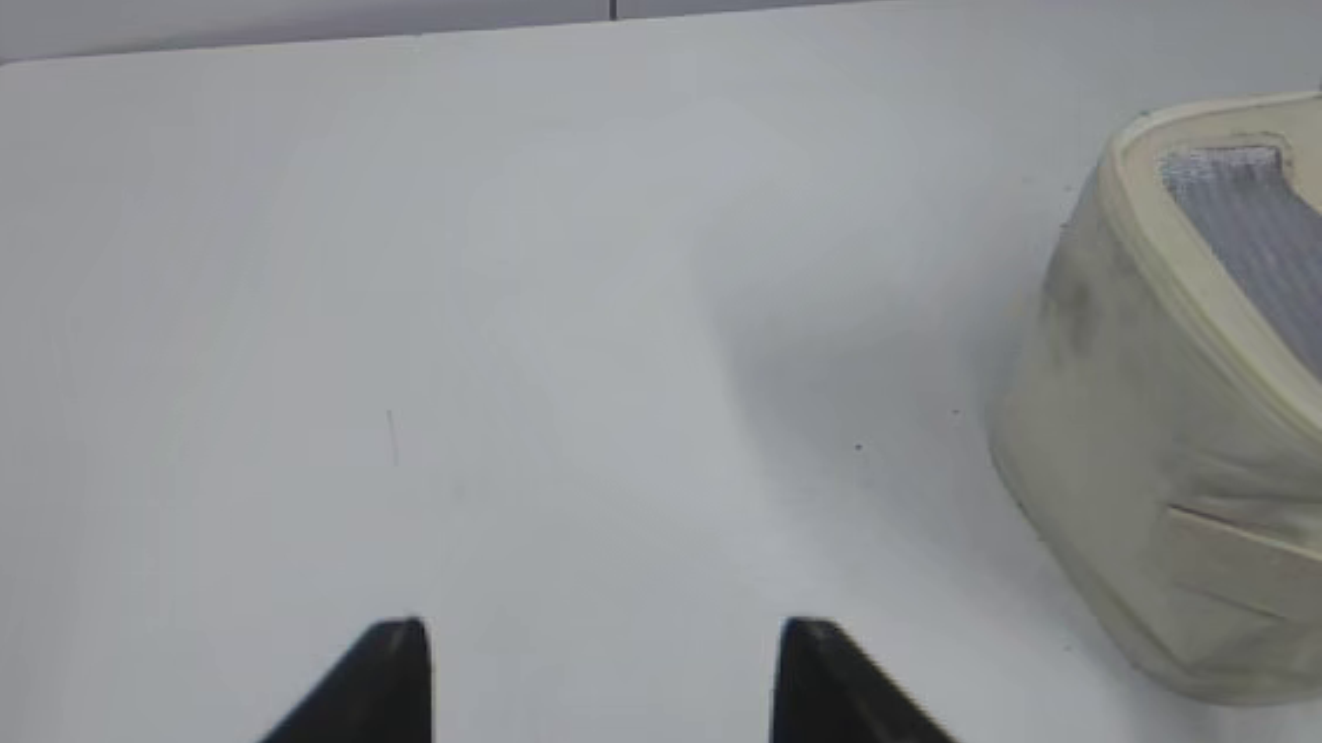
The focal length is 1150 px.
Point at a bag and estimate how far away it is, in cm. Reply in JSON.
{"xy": [1161, 406], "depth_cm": 34.9}
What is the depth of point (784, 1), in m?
0.77
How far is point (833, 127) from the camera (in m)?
0.64
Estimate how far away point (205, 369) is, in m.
0.51
